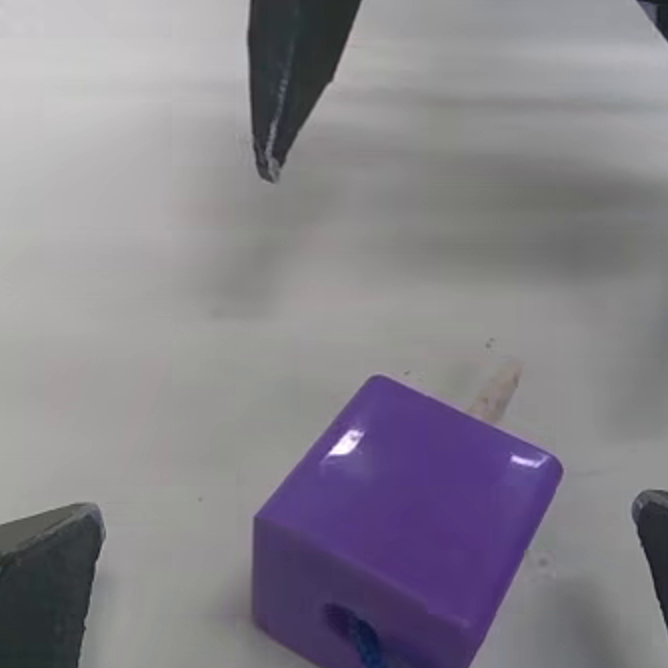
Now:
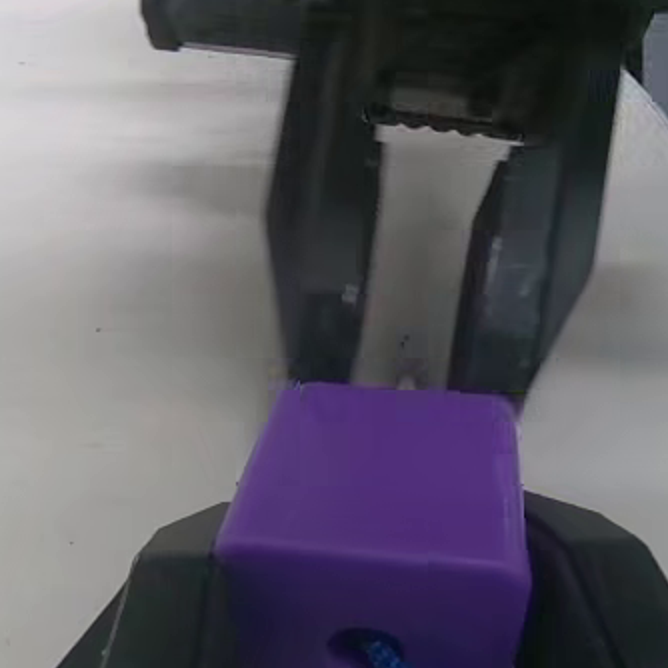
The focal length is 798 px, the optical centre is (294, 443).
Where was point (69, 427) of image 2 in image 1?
[181, 395]
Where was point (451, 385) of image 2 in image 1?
moved
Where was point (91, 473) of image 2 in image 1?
[201, 438]
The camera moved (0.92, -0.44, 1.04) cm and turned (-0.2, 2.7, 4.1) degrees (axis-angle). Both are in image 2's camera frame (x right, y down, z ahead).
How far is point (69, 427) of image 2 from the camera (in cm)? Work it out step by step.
Same point in image 1: (181, 395)
Lens distortion: small
With the camera's turn undone = (181, 395) rotated by (0.2, -2.7, -4.1) degrees = (139, 401)
Parallax in x = 139 - 69 = 70 px
Pixels from centre = 139 - 294 = -155 px
Depth = (focal length * move right - pixels from centre * move ahead) / parallax = (798 * 0.92 - (-155) * 1.04) / 70 = (734.16 - (-161.2)) / 70 = 895.36 / 70 = 12.8 cm
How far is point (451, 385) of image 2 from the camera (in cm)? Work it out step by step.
Same point in image 1: it moved, so can't triangulate
Depth by eye ≈ 11.3 cm
